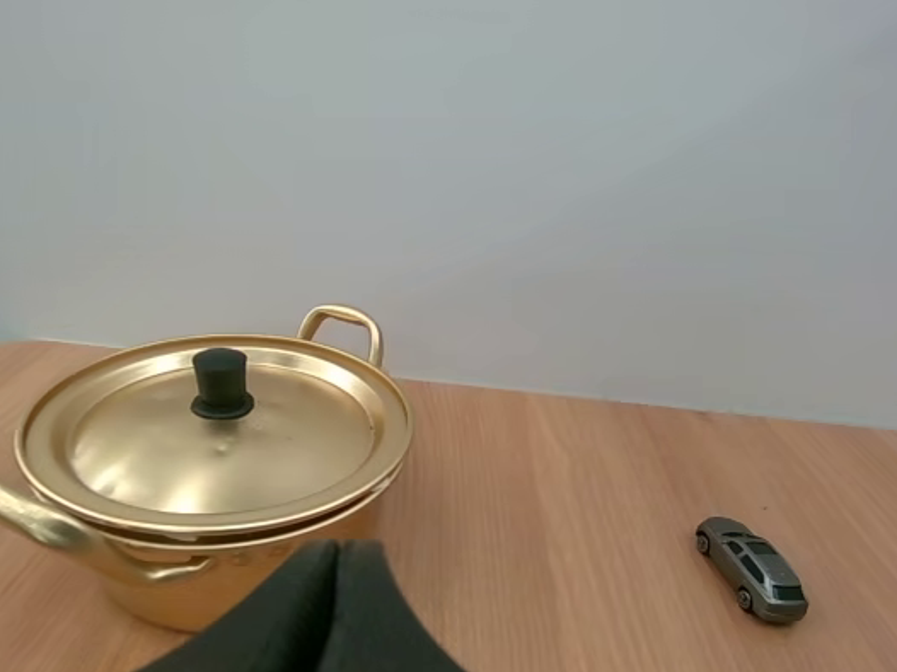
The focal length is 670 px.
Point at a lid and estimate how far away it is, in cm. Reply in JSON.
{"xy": [191, 437], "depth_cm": 27.2}
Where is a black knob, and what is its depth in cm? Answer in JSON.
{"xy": [222, 398], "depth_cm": 28.2}
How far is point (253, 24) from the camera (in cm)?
39.1
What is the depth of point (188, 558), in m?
0.234
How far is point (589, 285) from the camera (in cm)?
46.2
